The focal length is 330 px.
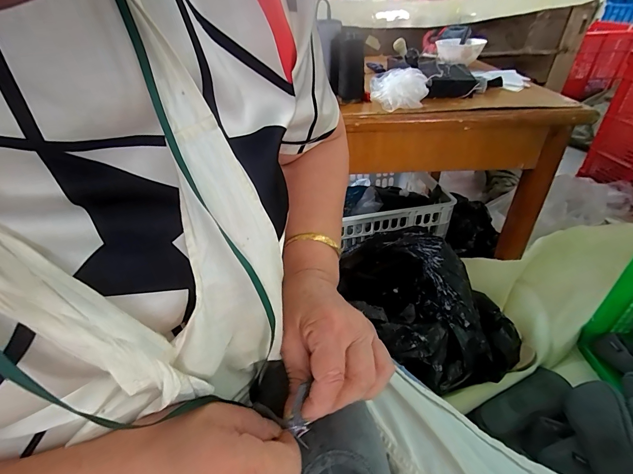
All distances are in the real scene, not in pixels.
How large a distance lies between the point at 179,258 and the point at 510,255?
78.0 cm

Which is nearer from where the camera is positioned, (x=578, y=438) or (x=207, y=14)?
(x=207, y=14)

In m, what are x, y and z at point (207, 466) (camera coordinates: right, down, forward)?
(-0.062, 0.131, 0.189)

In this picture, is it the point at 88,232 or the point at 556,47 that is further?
the point at 556,47

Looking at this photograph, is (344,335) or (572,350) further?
(572,350)

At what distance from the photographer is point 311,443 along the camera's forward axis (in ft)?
0.831

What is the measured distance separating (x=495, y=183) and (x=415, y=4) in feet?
2.358

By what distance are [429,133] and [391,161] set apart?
83 millimetres

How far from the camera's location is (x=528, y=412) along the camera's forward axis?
0.652m

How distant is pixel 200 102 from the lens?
0.164 m

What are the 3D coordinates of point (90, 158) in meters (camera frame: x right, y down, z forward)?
(-0.108, -0.038, 0.158)

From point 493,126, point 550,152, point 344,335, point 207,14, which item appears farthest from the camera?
point 550,152

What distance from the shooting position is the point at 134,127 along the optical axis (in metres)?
0.160

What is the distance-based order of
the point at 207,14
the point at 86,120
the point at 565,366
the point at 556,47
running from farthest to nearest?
the point at 556,47, the point at 565,366, the point at 207,14, the point at 86,120

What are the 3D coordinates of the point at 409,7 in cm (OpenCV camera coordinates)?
(29.5, -73.0, 105.0)

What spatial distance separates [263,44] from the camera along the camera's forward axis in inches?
7.74

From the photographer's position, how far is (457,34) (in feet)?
3.133

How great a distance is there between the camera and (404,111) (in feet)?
1.926

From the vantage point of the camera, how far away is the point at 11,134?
0.427 feet

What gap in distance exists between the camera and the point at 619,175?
52.00 inches

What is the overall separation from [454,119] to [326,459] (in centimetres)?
53.7

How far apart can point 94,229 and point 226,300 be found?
0.267 feet

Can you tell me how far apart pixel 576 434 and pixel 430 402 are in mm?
518
